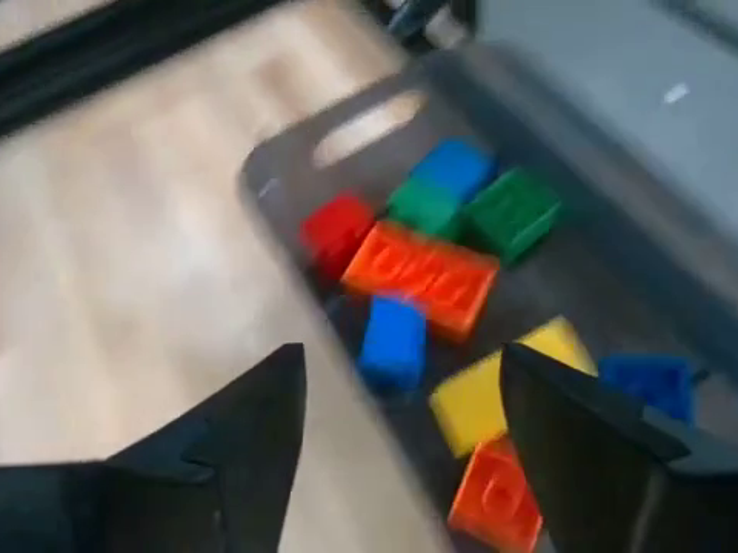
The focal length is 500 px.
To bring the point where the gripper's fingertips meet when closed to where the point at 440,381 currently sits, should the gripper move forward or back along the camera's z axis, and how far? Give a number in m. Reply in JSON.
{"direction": "forward", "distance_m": 0.131}

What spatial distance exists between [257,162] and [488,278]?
0.12 m

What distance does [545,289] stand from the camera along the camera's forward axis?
25.5 cm

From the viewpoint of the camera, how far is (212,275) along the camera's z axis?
0.29 meters

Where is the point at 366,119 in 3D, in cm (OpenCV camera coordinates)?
(-0.1, -8.1, 25.6)

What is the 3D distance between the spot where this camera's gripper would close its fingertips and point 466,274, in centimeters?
13.5

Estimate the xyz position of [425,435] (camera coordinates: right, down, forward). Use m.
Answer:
(0.026, 0.073, 0.231)

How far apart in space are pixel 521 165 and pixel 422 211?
0.197 ft

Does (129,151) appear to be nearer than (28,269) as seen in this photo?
No

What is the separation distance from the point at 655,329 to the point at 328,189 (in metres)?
0.17

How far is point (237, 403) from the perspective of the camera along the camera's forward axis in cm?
7.5

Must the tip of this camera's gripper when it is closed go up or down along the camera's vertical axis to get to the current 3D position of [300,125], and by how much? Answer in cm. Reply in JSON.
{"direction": "up", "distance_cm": 8.7}

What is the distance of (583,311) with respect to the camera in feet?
0.81

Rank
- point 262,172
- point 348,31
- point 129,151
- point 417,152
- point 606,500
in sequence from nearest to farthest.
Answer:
1. point 606,500
2. point 262,172
3. point 417,152
4. point 129,151
5. point 348,31

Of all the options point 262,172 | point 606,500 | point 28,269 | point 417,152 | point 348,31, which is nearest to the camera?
point 606,500

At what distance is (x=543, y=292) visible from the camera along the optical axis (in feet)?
0.84

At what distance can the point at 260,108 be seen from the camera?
1.157 ft

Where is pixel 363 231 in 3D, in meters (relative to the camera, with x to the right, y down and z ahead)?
(-0.003, -0.023, 0.251)

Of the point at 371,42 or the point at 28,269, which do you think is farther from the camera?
the point at 371,42

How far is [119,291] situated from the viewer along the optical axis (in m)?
0.29

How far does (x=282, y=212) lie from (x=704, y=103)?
28.3 centimetres

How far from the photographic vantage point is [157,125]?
1.172 feet

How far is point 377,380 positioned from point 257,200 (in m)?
0.10

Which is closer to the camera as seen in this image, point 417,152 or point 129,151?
point 417,152

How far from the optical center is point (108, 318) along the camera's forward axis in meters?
0.28

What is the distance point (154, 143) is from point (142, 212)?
60 millimetres

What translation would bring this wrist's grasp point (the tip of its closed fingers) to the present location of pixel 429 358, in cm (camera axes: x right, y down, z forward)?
(2.1, 2.2, 13.6)
